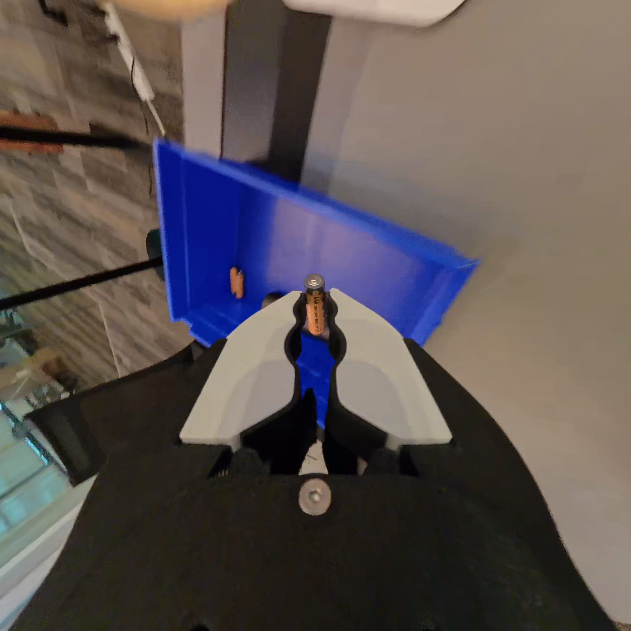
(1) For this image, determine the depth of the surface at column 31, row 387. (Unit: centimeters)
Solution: 430.2 cm.
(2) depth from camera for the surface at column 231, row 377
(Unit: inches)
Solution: 3.1 in.
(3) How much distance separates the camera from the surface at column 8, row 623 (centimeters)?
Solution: 283.5 cm.
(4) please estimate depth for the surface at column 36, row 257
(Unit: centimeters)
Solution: 300.1 cm.
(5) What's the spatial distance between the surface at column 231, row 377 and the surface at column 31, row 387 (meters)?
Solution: 6.342 m.
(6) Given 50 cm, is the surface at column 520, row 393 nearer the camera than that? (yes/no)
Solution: Yes.
